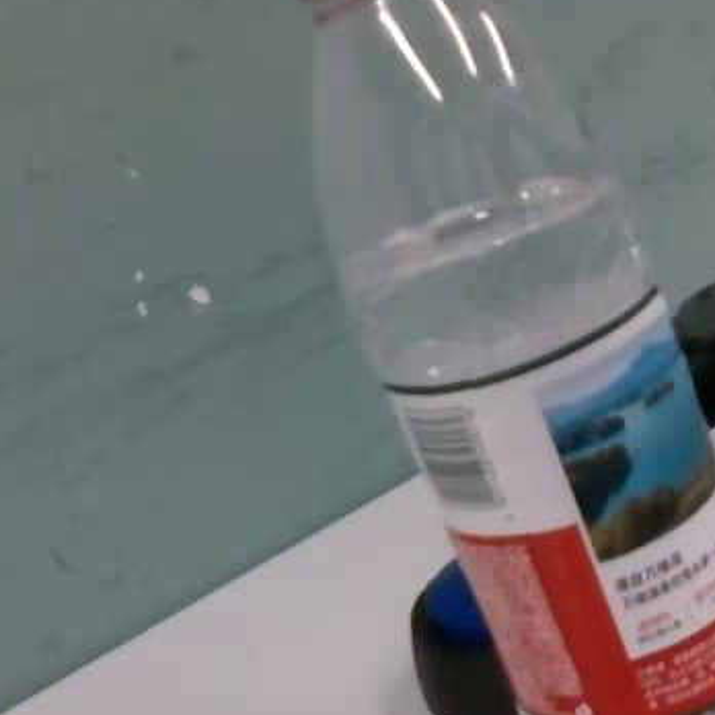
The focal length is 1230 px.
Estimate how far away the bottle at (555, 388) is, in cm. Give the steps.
True span ≈ 5.9 cm
Edge pixels: (411, 443), (674, 343)
Apparent span = √((674 - 411)² + (443 - 343)²) = 281 px
Distance from the camera = focal length × true span / apparent span = 1230 × 5.9 / 281 = 25.8 cm
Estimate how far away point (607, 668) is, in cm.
27.3
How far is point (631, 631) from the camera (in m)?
0.267
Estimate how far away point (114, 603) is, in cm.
54.6
